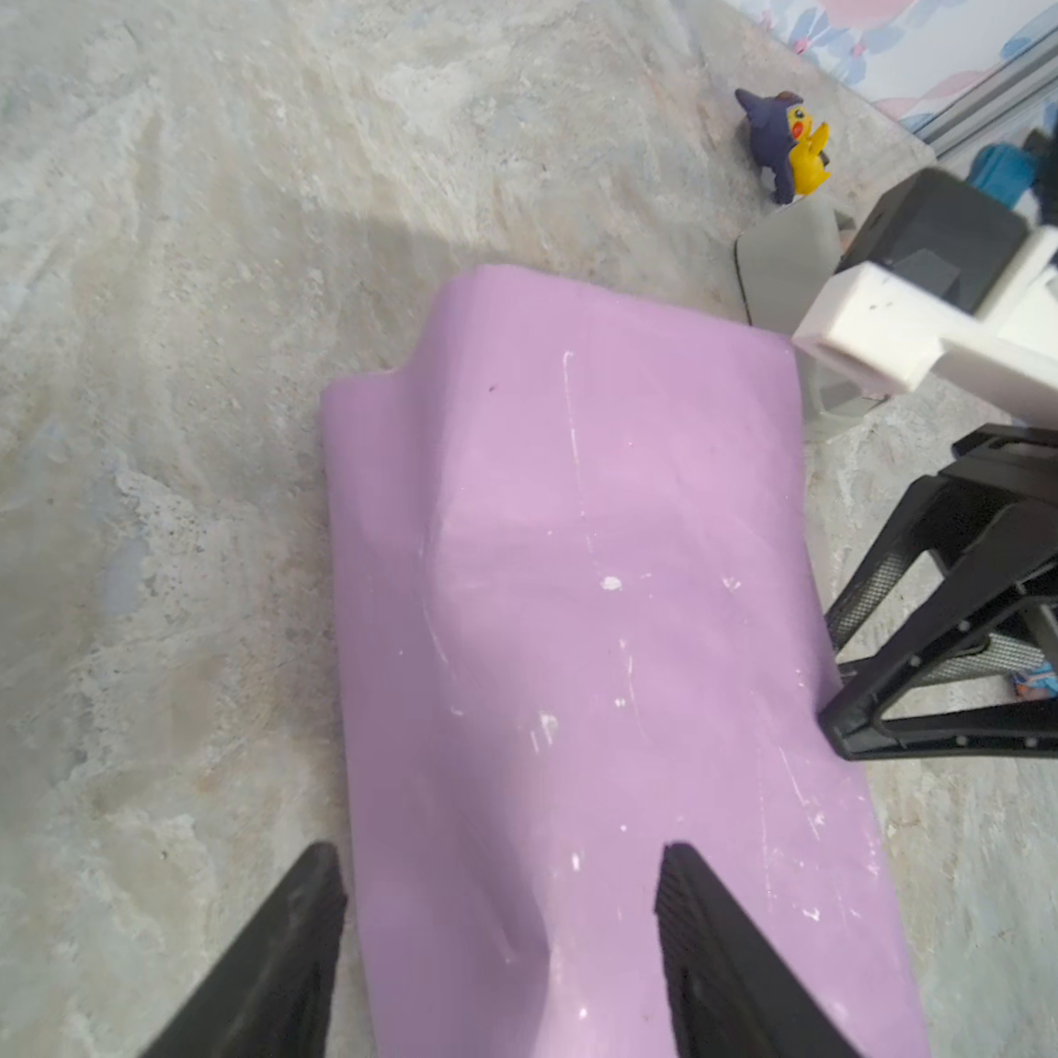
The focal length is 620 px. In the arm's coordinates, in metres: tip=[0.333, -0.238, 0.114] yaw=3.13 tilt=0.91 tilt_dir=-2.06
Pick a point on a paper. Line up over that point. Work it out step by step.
Paper: at (593, 625)
Where the gripper would land: (315, 812)
Offset right in the image: about 0.041 m
Offset up in the image: about 0.042 m
Image right, in the arm's axes = (cos(yaw), sin(yaw)) = (cos(3.13), sin(3.13)) = (-1.000, 0.012)
Image up, in the arm's axes = (-sin(yaw), cos(yaw)) = (-0.012, -1.000)
Move = offset right * image right + offset up * image up = 0.041 * (-1.000, 0.012) + 0.042 * (-0.012, -1.000) = (-0.042, -0.042) m
New position = tip + move = (0.333, -0.238) + (-0.042, -0.042) = (0.291, -0.280) m
Length of the move = sqrt((-0.042)^2 + (-0.042)^2) = 0.059 m
Lined up already (within 0.02 m)? 0.059 >= 0.02, so no
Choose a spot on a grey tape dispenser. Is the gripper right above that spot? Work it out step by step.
Grey tape dispenser: at (783, 259)
Where the gripper would land: (315, 812)
Offset right in the image: about 0.227 m
Offset up in the image: about 0.255 m
Image right, in the arm's axes = (cos(yaw), sin(yaw)) = (cos(3.13), sin(3.13)) = (-1.000, 0.012)
Image up, in the arm's axes = (-sin(yaw), cos(yaw)) = (-0.012, -1.000)
Move = offset right * image right + offset up * image up = 0.227 * (-1.000, 0.012) + 0.255 * (-0.012, -1.000) = (-0.230, -0.252) m
New position = tip + move = (0.333, -0.238) + (-0.230, -0.252) = (0.103, -0.490) m
Length of the move = sqrt((-0.230)^2 + (-0.252)^2) = 0.341 m
Lined up (within 0.02 m)? 0.341 >= 0.02, so no
